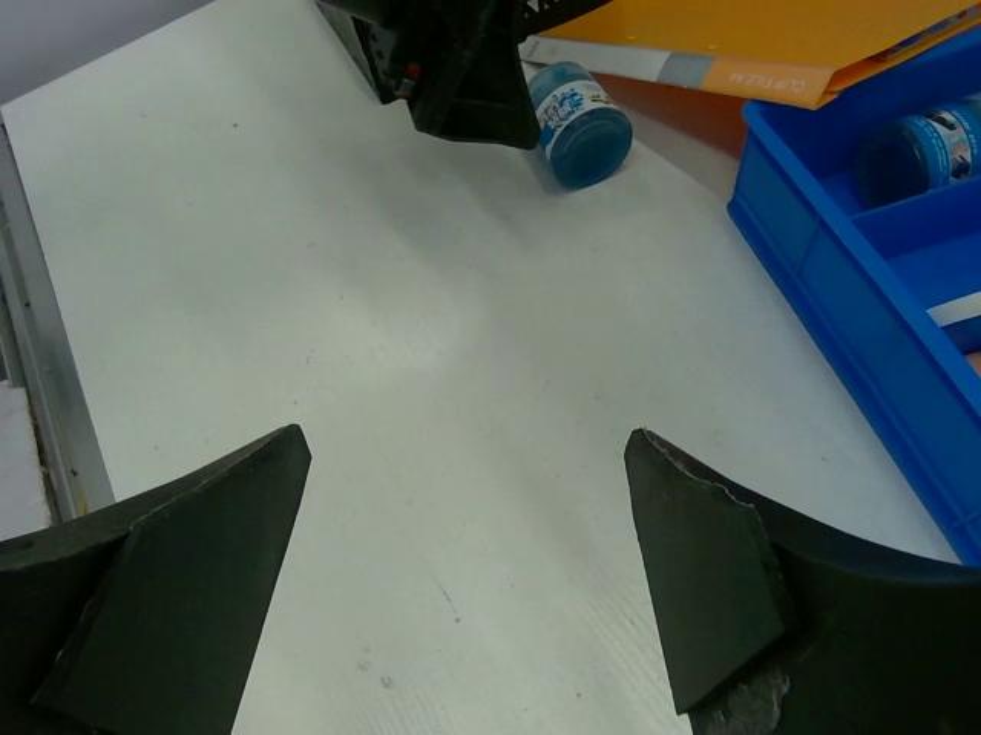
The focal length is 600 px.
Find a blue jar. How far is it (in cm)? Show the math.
Location: (587, 137)
Edge pixels: (551, 66), (606, 177)
Size in the image = sqrt((606 - 551)^2 + (177 - 66)^2) = 124 px
Actual size ≈ 9.1 cm
Distance from the camera = focal length * actual size / size in the image = 600 * 9.1 / 124 = 44.0 cm
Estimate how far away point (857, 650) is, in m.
0.059
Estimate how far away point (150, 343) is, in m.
0.461
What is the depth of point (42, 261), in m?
0.534
